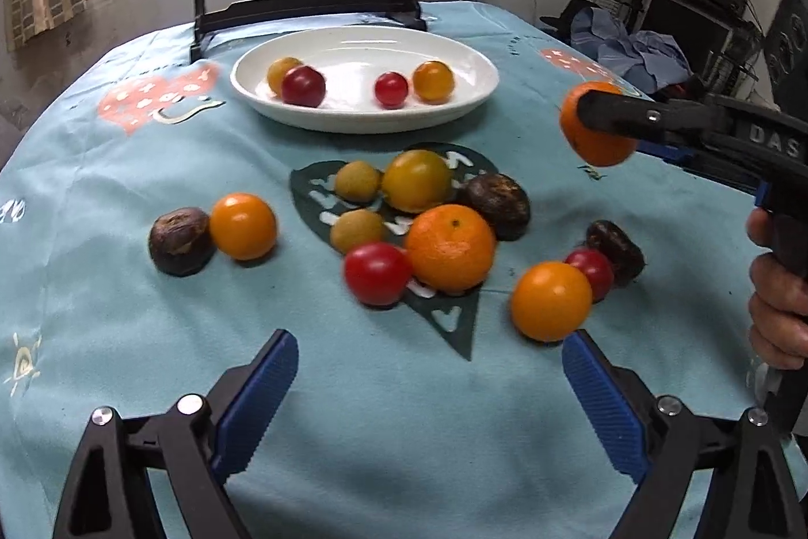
Would the small orange fruit at pixel column 450, row 243 go between two walls 4 inches apart? yes
Farther one, the white oval plate or the yellow-green fruit at pixel column 357, row 228? Answer in a sentence. The white oval plate is deeper.
If I'm looking through this camera, how far away is the dark brown fruit at pixel column 181, row 246? Tell me briefly. Maybe 6 inches.
